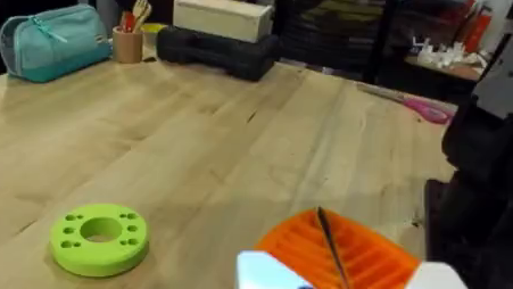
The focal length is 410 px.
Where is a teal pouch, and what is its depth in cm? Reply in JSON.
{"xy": [54, 44], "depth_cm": 71.9}
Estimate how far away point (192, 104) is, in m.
0.714
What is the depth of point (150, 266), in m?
0.387
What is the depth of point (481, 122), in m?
0.401
